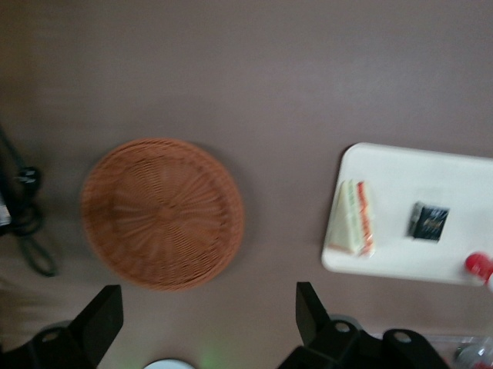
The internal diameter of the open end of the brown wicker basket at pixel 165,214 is 0.274 metres.
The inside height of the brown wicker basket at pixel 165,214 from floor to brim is 0.044 metres.
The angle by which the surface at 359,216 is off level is 26 degrees.
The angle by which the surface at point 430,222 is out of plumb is 88 degrees.
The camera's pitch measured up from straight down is 14 degrees.
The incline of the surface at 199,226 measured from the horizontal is 0 degrees.
